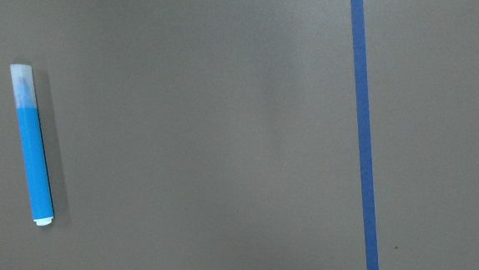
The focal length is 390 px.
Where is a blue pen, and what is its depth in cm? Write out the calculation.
Location: (21, 73)
Opposite edges: (19, 64), (44, 225)
Size in the image = √((44 − 19)² + (225 − 64)²) = 163 px
True size ≈ 13.4 cm
Depth = focal length × true size / size in the image = 390 × 13.4 / 163 = 32.1 cm
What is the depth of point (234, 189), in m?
0.329
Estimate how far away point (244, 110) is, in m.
0.323
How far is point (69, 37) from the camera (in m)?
0.322
